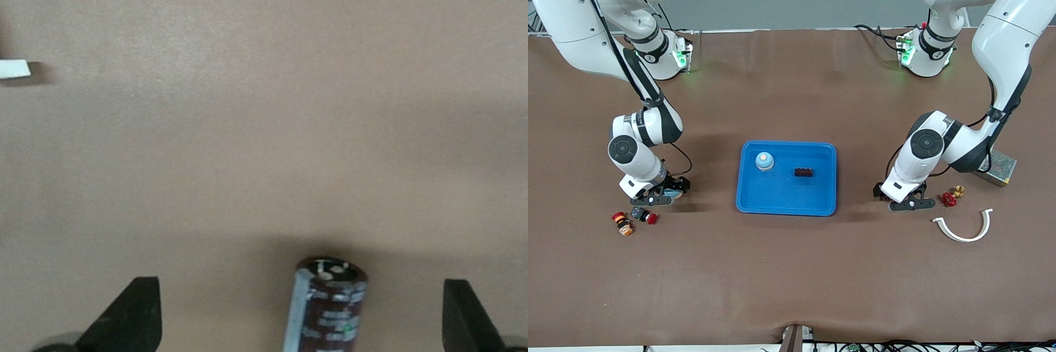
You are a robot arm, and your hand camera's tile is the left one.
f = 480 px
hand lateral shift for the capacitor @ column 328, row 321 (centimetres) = 0.9 to the right
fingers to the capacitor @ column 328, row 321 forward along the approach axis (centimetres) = 2.0
